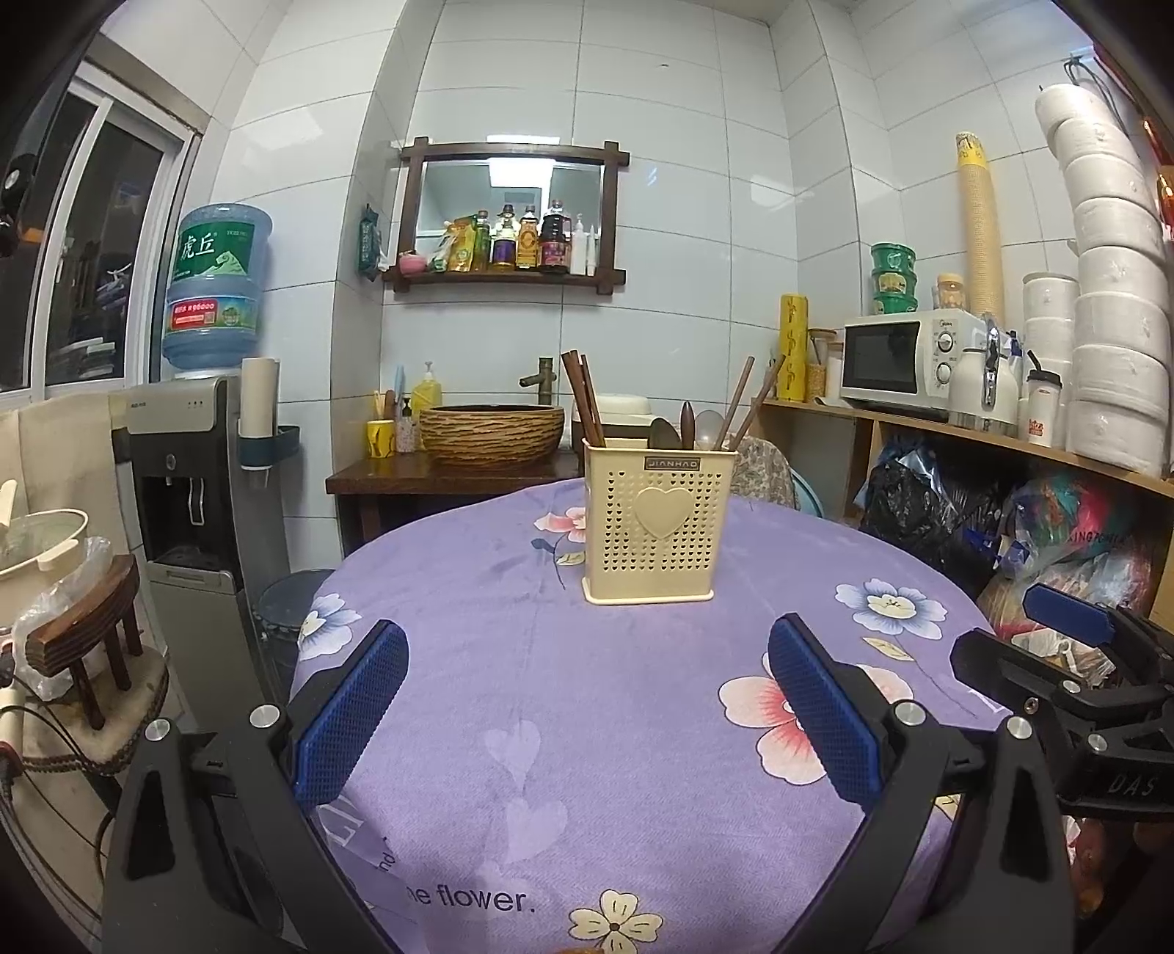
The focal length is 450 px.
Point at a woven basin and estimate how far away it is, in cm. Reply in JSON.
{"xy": [470, 435], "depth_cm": 98.4}
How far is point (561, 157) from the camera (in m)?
1.186
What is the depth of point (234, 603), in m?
0.719
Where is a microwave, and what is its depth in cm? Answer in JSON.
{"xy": [899, 359], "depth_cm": 89.5}
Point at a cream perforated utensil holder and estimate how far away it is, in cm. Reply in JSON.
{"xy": [654, 505], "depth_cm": 40.2}
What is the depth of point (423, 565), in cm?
48.1
